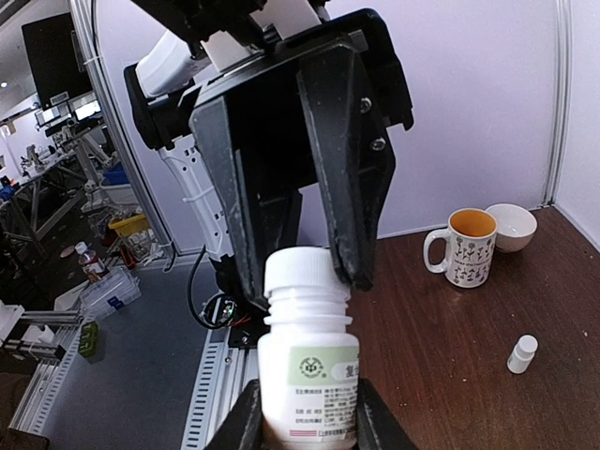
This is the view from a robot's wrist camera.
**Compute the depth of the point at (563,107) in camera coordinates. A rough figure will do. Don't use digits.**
Five hundred fifty millimetres

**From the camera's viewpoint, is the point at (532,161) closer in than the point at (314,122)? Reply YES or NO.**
NO

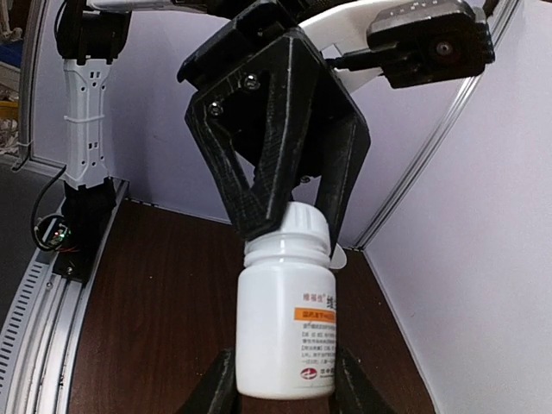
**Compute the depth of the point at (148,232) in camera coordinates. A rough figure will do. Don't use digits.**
Five hundred seventy-seven millimetres

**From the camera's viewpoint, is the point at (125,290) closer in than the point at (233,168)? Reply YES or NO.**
NO

